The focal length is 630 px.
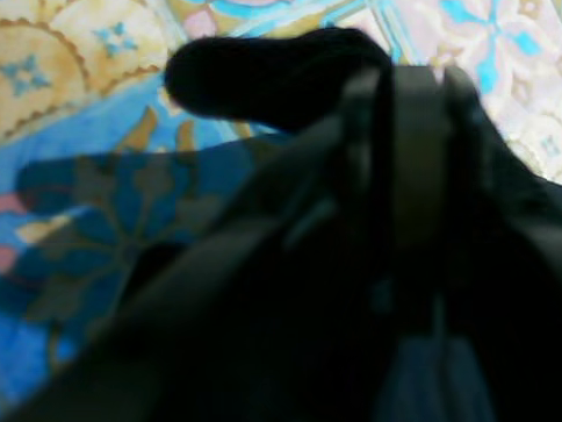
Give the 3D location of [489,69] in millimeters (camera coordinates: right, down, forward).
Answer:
(93, -63, 265)

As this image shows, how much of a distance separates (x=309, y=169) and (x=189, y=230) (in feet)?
0.40

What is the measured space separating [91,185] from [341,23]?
108 millimetres

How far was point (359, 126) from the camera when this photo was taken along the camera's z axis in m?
0.10

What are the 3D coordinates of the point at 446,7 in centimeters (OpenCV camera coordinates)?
(7.2, -8.9, 26.1)

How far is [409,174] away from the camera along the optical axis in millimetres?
98

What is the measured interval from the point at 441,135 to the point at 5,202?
14.1 cm

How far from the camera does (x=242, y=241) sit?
8.4 cm

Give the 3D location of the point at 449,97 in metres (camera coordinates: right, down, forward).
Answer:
(0.028, -0.019, 0.100)

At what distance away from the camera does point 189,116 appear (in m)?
0.22

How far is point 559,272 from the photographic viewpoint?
0.231 feet

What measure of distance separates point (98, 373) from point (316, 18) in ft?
0.64

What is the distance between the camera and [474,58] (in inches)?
10.34

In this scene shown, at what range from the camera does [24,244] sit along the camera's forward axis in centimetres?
19.6

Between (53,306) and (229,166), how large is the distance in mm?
65

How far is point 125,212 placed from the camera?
0.675 feet

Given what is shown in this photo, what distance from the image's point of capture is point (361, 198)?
0.10 meters

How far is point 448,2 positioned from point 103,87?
0.15m
